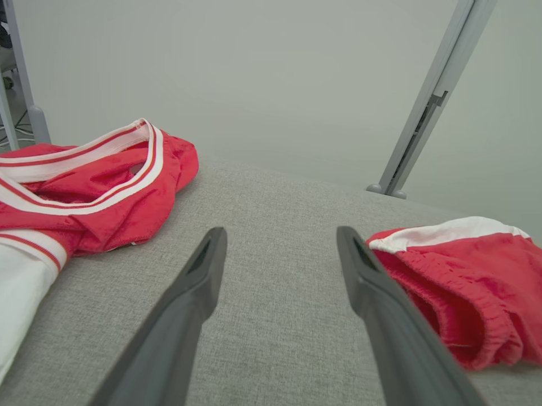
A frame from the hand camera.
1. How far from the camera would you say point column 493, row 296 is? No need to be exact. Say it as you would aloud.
One hundred sixty-seven millimetres.
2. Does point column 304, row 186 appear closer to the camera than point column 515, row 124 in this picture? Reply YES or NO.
YES.
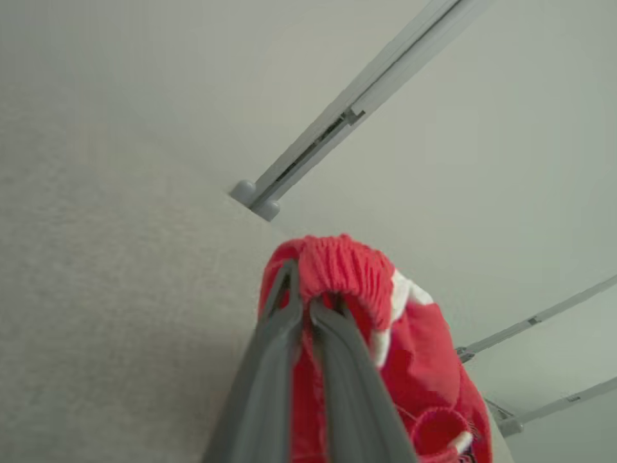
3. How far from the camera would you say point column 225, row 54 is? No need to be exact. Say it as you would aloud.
Five hundred thirty-five millimetres.
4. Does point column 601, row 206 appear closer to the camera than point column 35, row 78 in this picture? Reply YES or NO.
NO.
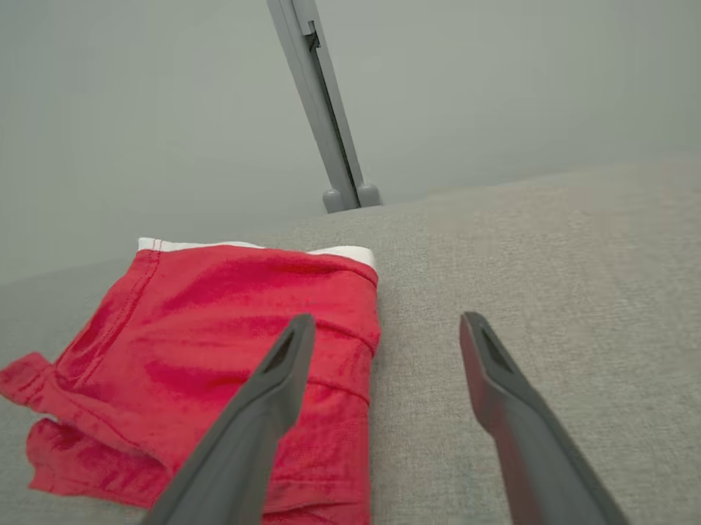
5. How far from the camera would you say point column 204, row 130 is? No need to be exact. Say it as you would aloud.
Six hundred seventy-nine millimetres.
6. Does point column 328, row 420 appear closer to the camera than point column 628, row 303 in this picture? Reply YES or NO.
YES.
